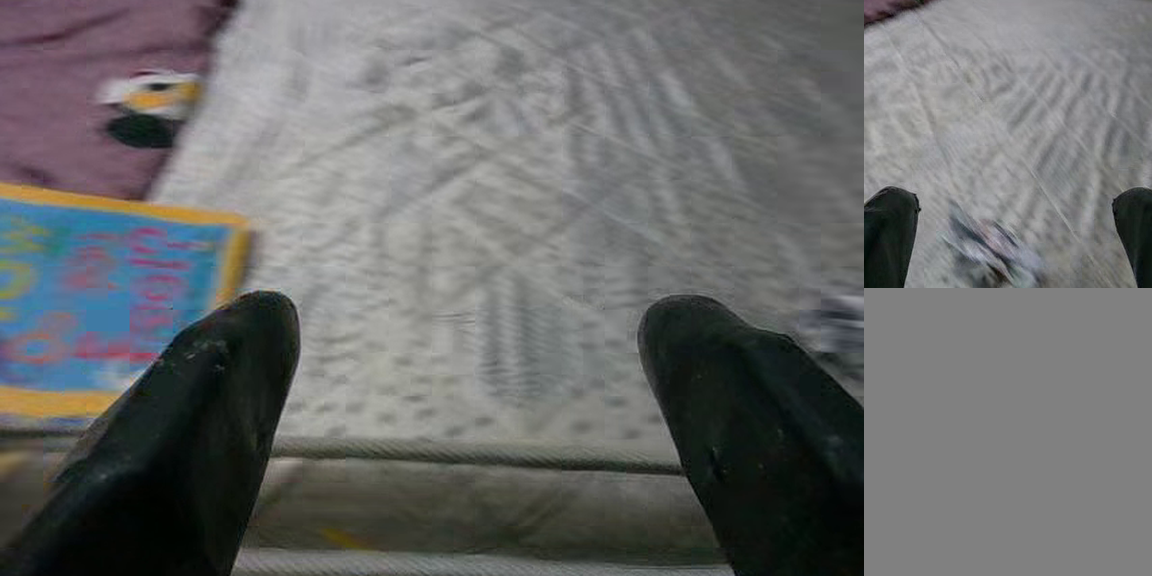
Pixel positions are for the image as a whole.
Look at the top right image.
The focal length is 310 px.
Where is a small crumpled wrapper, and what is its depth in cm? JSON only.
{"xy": [993, 255], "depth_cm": 27.2}
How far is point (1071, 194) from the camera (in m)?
0.370
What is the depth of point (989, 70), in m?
0.605
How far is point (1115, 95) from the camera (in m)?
0.568
